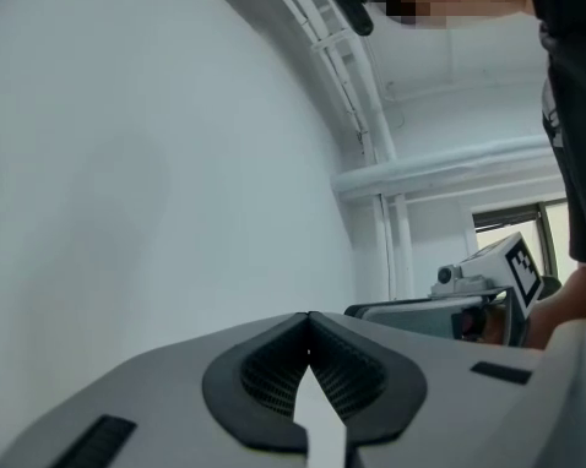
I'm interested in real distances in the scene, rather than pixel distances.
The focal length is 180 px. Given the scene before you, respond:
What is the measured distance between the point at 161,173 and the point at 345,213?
1.441 metres

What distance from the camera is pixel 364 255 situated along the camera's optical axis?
1628 millimetres

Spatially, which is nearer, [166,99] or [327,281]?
[166,99]

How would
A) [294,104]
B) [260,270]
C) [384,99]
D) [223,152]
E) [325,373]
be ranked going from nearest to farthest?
1. [325,373]
2. [223,152]
3. [260,270]
4. [294,104]
5. [384,99]

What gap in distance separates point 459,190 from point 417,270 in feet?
2.725

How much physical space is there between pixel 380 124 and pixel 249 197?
4.306ft

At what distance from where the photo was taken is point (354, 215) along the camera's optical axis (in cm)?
173.5

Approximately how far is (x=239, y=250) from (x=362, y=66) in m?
1.503

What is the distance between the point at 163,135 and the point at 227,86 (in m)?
0.384

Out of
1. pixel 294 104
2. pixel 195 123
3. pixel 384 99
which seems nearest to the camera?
pixel 195 123

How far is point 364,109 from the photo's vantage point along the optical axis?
1.517 metres

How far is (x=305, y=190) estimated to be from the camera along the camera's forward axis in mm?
1044

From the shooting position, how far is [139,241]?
352mm

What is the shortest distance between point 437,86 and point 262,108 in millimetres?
2053

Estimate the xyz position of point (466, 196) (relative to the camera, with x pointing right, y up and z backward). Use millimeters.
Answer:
(1551, 336, -1239)

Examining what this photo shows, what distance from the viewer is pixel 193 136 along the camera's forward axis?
48.6 centimetres

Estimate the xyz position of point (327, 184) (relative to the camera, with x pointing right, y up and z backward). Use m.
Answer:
(0.261, 0.378, -1.352)

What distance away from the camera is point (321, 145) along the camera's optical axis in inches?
52.57

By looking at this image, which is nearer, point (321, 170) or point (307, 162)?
point (307, 162)

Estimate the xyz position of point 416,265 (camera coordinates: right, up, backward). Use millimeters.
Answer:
(1054, -276, -1381)

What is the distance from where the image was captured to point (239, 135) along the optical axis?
653mm

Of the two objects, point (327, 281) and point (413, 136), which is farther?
point (413, 136)

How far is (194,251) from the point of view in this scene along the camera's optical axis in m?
0.471
